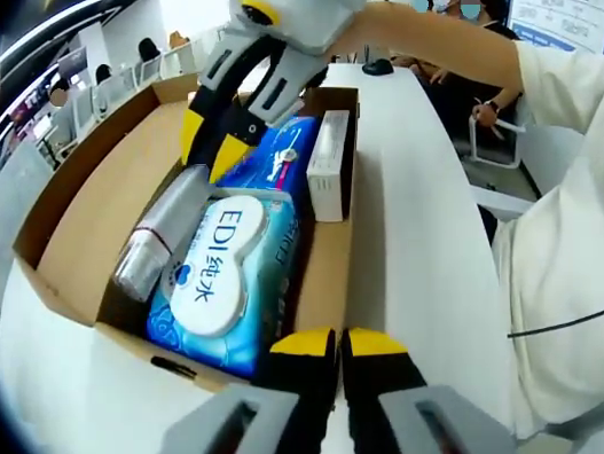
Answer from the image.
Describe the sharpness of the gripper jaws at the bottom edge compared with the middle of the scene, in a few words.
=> Blurrier than the middle
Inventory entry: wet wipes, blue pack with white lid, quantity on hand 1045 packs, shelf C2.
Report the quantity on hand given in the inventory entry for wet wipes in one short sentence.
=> The quantity on hand is 1045 packs.
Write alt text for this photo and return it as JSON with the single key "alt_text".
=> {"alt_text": "A gripper with yellow-tipped black fingers reaches into an open cardboard box of packaged items on a white table."}
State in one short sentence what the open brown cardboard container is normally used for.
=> It is normally used for storing or shipping goods.
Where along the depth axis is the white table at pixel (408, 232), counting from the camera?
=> 22.7 cm
